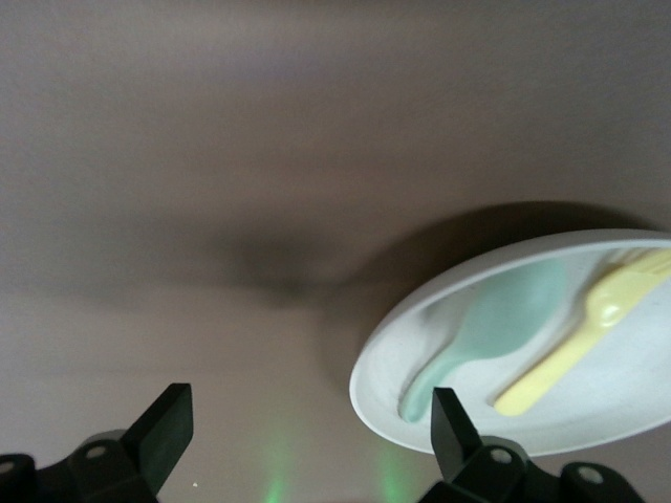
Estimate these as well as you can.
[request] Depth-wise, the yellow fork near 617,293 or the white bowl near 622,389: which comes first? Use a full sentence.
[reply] Of the yellow fork near 617,293 and the white bowl near 622,389, the one in front from the camera's view is the yellow fork.
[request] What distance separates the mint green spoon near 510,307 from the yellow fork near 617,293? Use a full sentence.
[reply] The vector from the mint green spoon near 510,307 to the yellow fork near 617,293 has a length of 56 mm.
